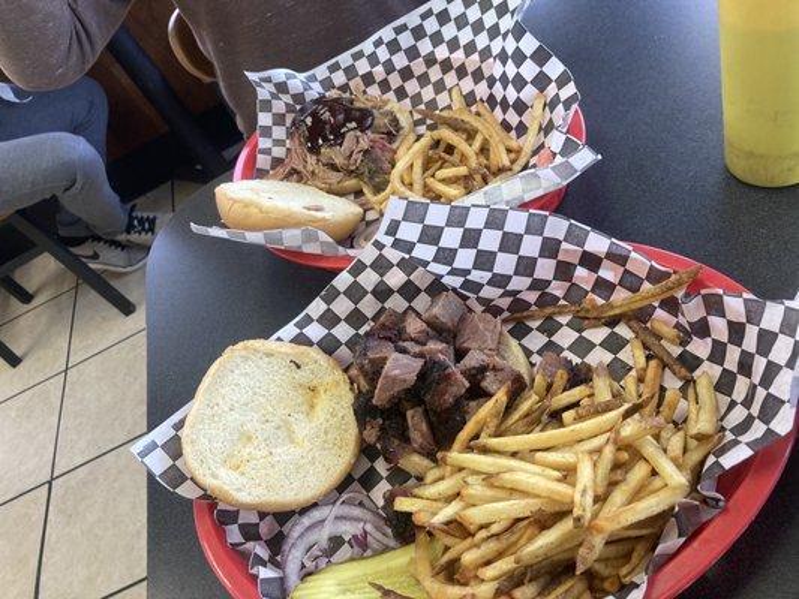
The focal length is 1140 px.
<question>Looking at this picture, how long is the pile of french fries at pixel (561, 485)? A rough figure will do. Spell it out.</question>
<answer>One hundred seventy millimetres.</answer>
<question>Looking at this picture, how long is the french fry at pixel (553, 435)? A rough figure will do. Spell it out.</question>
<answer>Seventy-five millimetres.</answer>
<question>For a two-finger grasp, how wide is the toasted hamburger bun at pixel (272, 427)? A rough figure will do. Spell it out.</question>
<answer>One hundred four millimetres.</answer>
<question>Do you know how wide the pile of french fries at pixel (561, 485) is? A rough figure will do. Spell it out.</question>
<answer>One hundred fourteen millimetres.</answer>
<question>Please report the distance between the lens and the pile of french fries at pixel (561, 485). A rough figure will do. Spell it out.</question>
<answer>Five hundred fifty-five millimetres.</answer>
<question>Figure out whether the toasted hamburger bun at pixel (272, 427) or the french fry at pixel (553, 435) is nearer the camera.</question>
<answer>The french fry.</answer>
